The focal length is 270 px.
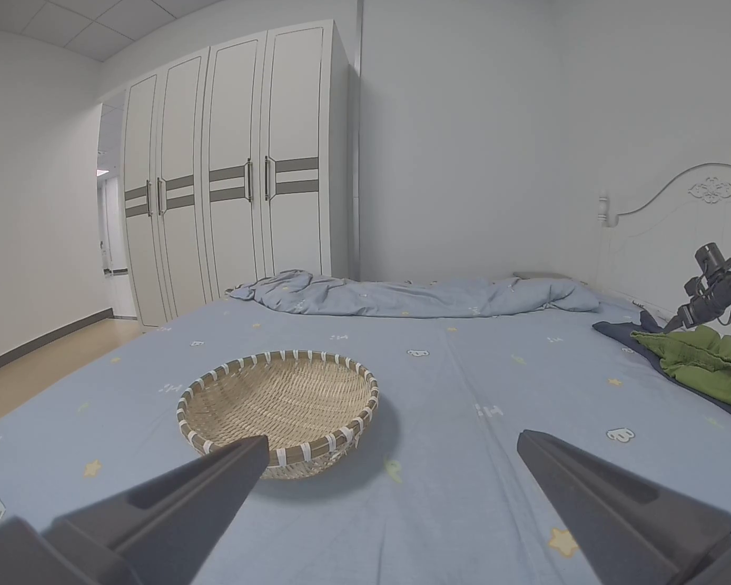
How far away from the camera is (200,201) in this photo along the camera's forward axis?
1.468 meters

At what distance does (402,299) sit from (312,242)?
704 mm

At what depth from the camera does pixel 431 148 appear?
171.0cm

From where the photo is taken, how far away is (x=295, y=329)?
80.6 cm

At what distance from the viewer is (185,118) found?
1357 millimetres

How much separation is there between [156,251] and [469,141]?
222.4cm

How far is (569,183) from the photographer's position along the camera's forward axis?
60.72 inches

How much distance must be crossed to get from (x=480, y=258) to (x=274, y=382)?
1722 millimetres

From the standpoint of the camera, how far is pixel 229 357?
2.074 ft

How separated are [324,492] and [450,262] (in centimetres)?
177.7

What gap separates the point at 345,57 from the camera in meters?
1.509

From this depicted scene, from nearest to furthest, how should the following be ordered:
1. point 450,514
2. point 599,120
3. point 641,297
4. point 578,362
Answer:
point 450,514 → point 578,362 → point 641,297 → point 599,120

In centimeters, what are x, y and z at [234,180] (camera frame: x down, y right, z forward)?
(-62.6, -74.3, 141.7)

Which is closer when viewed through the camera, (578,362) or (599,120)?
(578,362)

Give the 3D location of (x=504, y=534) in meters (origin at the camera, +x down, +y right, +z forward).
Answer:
(0.248, 0.137, 0.195)

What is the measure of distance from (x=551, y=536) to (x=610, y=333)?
28.74 inches

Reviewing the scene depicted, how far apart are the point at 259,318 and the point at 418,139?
1.553 m

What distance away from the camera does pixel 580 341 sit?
629mm

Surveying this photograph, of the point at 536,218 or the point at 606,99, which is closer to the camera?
the point at 606,99

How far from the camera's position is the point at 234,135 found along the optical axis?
4.446 ft

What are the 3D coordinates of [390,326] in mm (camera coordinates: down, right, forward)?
(102, 74, 810)

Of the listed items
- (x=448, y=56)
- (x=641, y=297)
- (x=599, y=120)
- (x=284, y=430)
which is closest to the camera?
(x=284, y=430)

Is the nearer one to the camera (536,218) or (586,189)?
(586,189)
